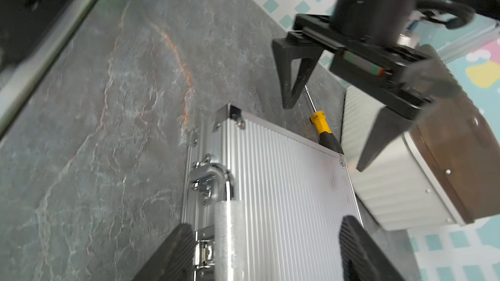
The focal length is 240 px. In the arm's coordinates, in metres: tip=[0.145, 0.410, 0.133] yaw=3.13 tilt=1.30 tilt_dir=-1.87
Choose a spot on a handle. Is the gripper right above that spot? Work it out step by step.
Handle: pixel (228, 250)
Going straight down, the gripper lands at: (130, 276)
Gap right in the image ≈ 0.026 m
Gap up in the image ≈ 0.009 m
Image right, in the arm's axes = (cos(yaw), sin(yaw)) = (cos(3.13), sin(3.13)) = (-1.000, 0.012)
Image up, in the arm's axes = (-sin(yaw), cos(yaw)) = (-0.012, -1.000)
Move = gap right × image right + gap up × image up = 0.026 × (-1.000, 0.012) + 0.009 × (-0.012, -1.000) = (-0.026, -0.009) m
Goal = tip + move = (0.145, 0.410) + (-0.026, -0.009) = (0.119, 0.401) m
Distance to move = √((-0.026)² + (-0.009)²) = 0.028 m
Lined up (within 0.02 m)? 0.028 ≥ 0.02, so no
